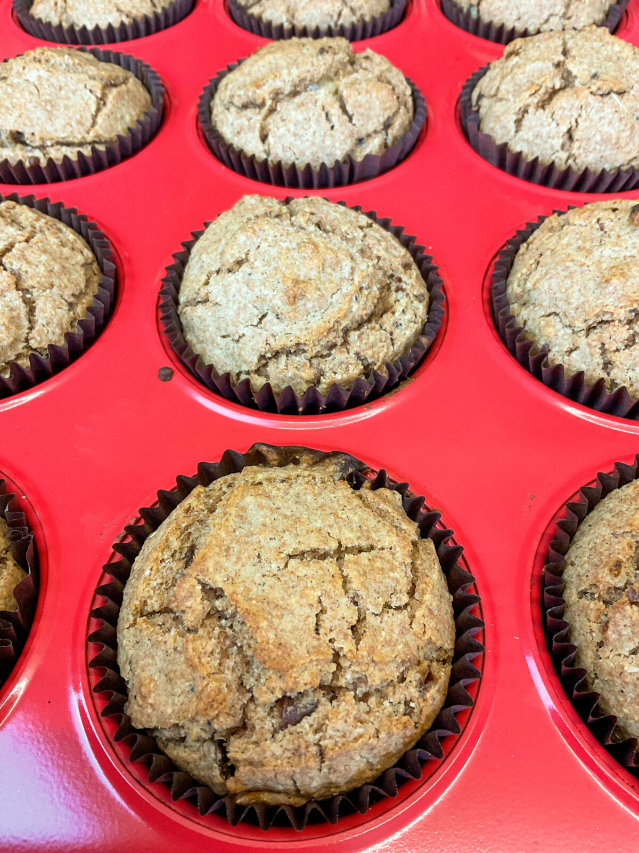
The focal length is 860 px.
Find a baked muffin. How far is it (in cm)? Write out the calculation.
Pixel: (286, 633)
Edges: (189, 771), (386, 490)
Size in pixels = √((386 − 189)² + (771 − 490)²) = 343 px
Physical size ≈ 5.9 cm
Distance from the camera = focal length × physical size ÷ size in pixels = 860 × 5.9 ÷ 343 = 14.8 cm
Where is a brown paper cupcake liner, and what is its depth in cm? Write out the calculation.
Pixel: (313, 809)
Edges: (88, 642), (483, 648)
Size in pixels = √((483 − 88)² + (648 − 642)²) = 395 px
Physical size ≈ 7.1 cm
Distance from the camera = focal length × physical size ÷ size in pixels = 860 × 7.1 ÷ 395 = 15.5 cm
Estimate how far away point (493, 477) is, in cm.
18.1
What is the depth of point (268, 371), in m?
0.190
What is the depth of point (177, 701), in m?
0.144
